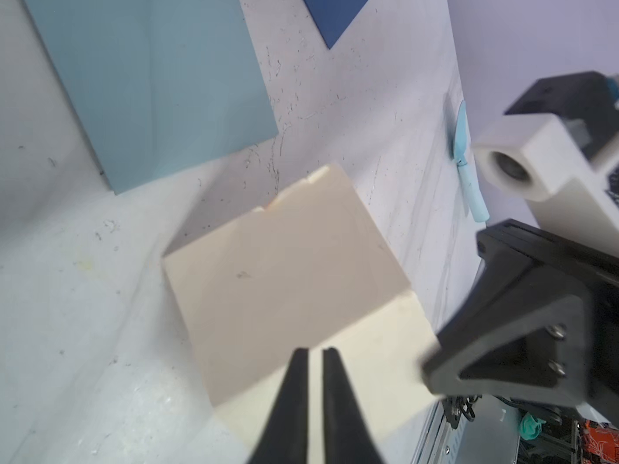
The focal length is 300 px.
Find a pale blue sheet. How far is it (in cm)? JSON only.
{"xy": [141, 23], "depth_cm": 15.1}
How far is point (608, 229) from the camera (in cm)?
13.2
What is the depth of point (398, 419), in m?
0.155
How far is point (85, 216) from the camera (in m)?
0.133
